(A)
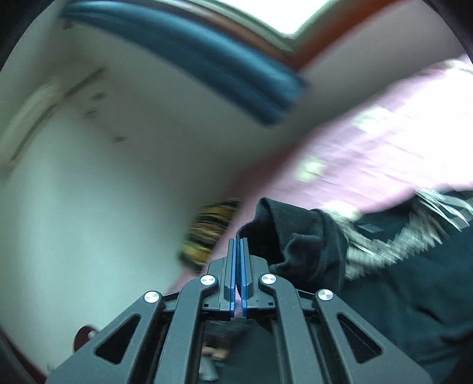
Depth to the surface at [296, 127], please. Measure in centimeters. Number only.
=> 75.2
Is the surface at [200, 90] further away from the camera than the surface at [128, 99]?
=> No.
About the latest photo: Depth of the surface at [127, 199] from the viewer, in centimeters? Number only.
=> 93.4
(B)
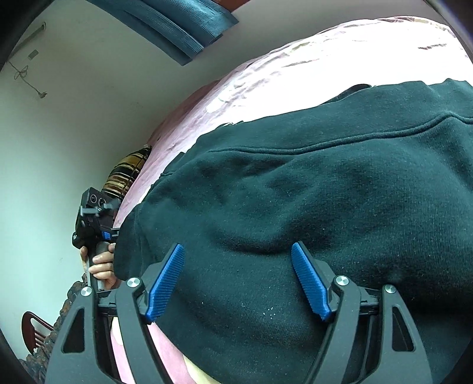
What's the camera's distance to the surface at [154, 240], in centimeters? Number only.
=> 18.2
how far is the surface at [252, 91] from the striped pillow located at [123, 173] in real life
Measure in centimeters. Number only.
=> 58.3
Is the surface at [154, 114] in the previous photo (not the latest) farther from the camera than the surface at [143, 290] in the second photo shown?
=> Yes.
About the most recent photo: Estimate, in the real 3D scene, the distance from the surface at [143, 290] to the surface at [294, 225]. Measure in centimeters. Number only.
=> 9.4
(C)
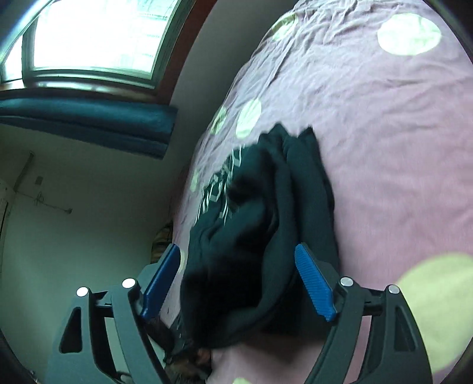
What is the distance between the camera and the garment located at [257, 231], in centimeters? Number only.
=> 14.5
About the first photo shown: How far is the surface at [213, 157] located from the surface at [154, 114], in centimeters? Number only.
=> 53.0
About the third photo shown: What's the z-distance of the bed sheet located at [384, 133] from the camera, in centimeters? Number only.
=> 10.9
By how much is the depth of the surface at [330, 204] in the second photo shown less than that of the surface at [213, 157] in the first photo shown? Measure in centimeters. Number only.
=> 113.2
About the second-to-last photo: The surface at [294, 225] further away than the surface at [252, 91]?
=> No.
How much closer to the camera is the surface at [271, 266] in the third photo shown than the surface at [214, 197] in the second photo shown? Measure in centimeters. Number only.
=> 3.6
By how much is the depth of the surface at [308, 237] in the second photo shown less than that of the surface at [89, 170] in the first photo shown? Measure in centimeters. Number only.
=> 71.8
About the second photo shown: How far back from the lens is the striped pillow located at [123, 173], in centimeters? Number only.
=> 61.1
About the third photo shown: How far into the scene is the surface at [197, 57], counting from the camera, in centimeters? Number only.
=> 50.1
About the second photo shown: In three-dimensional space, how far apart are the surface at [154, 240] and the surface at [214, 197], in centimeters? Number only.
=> 8.5
